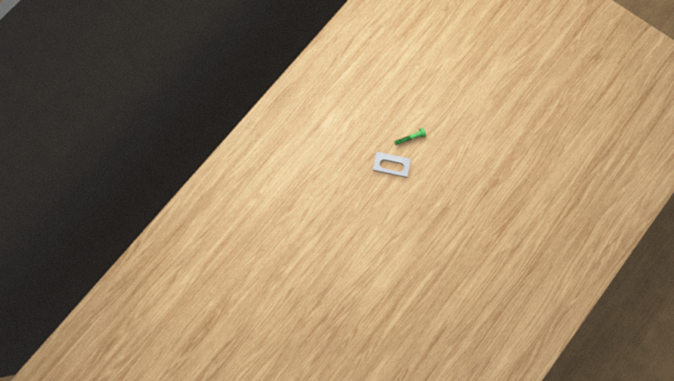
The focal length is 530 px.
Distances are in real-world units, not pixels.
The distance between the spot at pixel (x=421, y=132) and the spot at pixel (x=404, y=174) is 0.102 metres.
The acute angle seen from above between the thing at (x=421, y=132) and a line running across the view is 21°.
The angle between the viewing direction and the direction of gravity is 12°.
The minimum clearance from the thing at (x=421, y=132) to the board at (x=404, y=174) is 0.023 metres.
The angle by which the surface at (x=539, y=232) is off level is 0°.
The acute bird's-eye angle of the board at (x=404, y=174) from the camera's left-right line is 13°.
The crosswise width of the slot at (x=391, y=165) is 0.021 metres.
